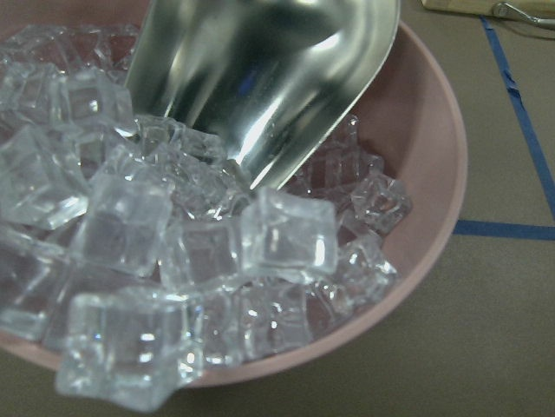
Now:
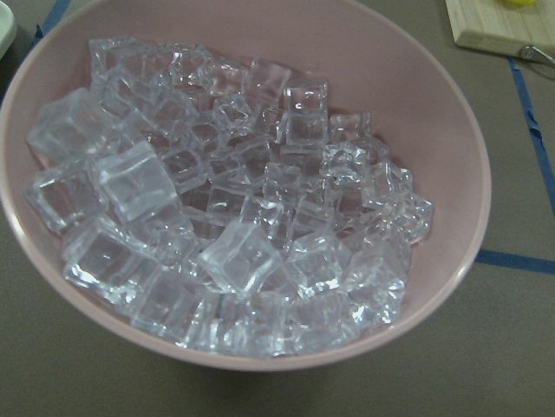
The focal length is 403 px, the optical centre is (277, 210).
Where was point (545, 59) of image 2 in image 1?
[520, 15]
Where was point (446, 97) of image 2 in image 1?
[408, 56]
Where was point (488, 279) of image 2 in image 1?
[473, 251]
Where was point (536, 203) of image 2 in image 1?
[519, 167]
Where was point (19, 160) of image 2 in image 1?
out of view
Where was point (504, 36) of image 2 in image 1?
out of view
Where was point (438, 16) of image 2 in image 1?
out of view
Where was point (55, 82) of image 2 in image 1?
out of view
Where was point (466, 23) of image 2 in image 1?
out of view
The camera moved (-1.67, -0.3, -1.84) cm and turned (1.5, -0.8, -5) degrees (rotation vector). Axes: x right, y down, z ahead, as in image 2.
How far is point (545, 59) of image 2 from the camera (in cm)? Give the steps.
In image 1: (520, 15)
Lens distortion: small
Without the rotation = (520, 15) rotated by (-1.5, 0.8, 5) degrees = (540, 48)
Disparity in y = 48 - 59 = -11 px
Pixels from centre = 48 - 210 = -162 px
Depth = (focal length · move down - pixels from centre · move ahead) / disparity = (403 · (-0.3) - (-162) · (-1.84)) / (-11) = (-120.9 - 298.08) / (-11) = -418.98 / (-11) = 38.1 cm
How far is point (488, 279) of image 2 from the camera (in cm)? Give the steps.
In image 1: (473, 251)
Lens distortion: small
Without the rotation = (473, 251) rotated by (-1.5, 0.8, 5) degrees = (476, 279)
Disparity in x = 476 - 488 = -12 px
Pixels from centre = 476 - 277 = 199 px
Depth = (focal length · move right - pixels from centre · move ahead) / disparity = (403 · (-1.67) - 199 · (-1.84)) / (-12) = (-673.01 - (-366.16)) / (-12) = -306.85 / (-12) = 25.6 cm
